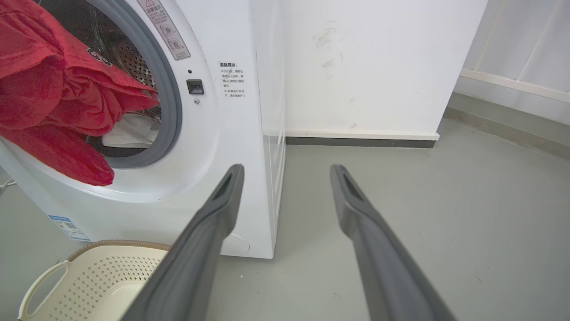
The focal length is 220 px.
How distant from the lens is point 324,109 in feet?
3.024

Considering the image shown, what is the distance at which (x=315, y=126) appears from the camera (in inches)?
38.52

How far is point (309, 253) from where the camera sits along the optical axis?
61.2 cm

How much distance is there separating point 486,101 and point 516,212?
0.852m

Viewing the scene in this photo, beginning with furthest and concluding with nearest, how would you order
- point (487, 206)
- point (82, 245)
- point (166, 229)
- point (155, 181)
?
point (487, 206) > point (82, 245) > point (166, 229) > point (155, 181)

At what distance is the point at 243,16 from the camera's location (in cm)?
24.9

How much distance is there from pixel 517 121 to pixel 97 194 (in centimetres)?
175.9

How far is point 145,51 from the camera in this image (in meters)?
0.298

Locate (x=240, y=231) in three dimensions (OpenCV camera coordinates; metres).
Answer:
(-0.097, 0.169, 0.505)

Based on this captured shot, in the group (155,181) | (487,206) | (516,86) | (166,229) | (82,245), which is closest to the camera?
(155,181)

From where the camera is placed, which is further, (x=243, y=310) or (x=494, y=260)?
(x=494, y=260)

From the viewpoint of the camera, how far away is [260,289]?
542 millimetres

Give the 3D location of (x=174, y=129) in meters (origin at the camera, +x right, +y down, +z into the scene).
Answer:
(-0.183, -0.048, 0.372)

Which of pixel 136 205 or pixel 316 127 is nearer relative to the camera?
pixel 136 205

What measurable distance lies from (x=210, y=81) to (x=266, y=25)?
121 millimetres

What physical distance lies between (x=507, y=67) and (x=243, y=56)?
1532 mm

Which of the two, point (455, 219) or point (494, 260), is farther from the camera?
point (455, 219)

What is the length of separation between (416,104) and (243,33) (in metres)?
0.845

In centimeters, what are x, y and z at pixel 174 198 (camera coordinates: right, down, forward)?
(-22.3, 8.3, 45.1)

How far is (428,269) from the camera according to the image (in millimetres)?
548

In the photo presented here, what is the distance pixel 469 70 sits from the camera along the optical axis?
46.51 inches

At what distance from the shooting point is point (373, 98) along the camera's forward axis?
0.874 metres

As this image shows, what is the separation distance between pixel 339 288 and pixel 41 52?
0.667 meters
